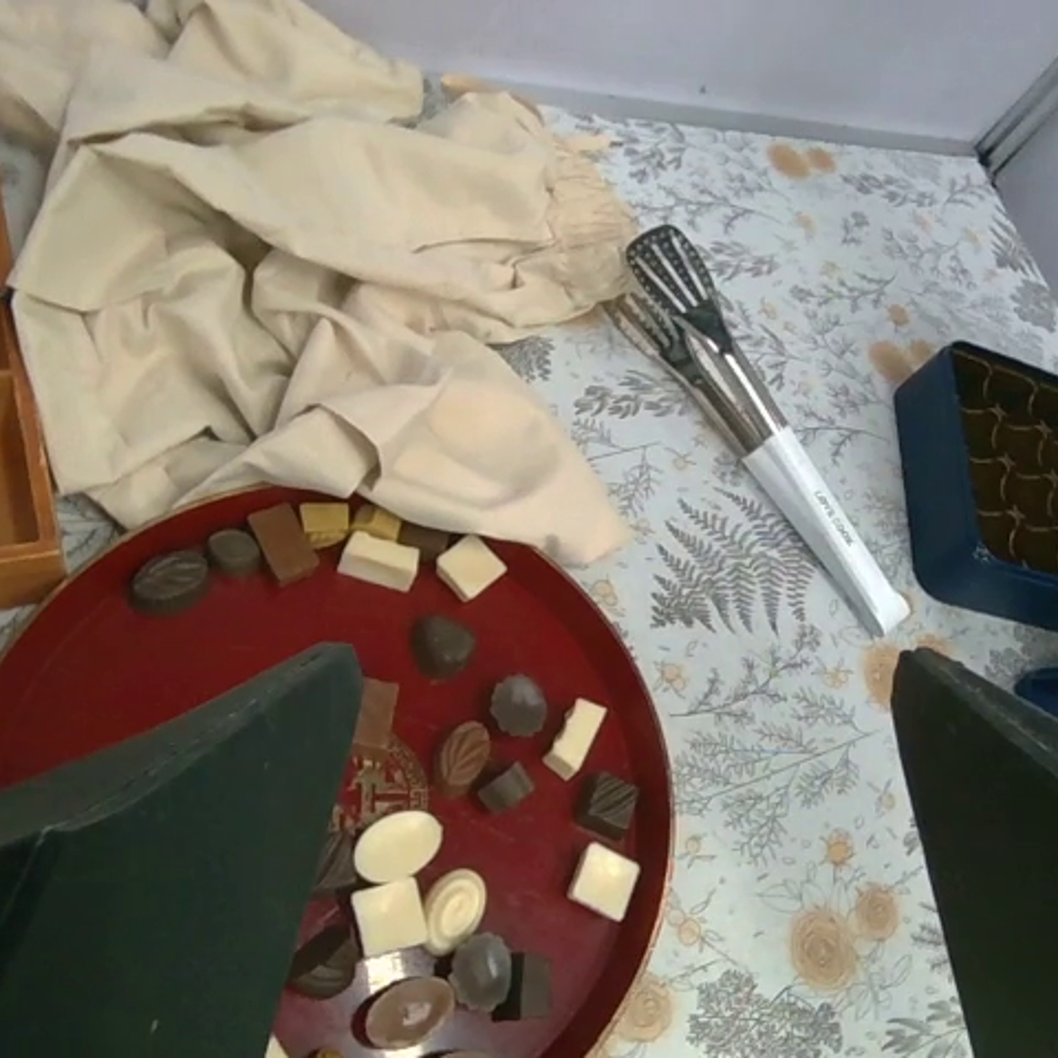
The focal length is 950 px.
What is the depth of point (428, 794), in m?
0.438
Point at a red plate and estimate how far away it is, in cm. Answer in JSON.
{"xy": [117, 660], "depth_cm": 40.8}
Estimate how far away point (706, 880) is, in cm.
48.2
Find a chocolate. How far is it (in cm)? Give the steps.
Position in the image: (459, 752)
Edge pixels: (441, 785), (483, 726)
Size in the image = sqrt((483 - 441)^2 + (785 - 726)^2) = 72 px
True size: about 3.3 cm
Distance from the camera = focal length * true size / size in the image = 950 * 3.3 / 72 = 43.5 cm
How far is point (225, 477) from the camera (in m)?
0.424
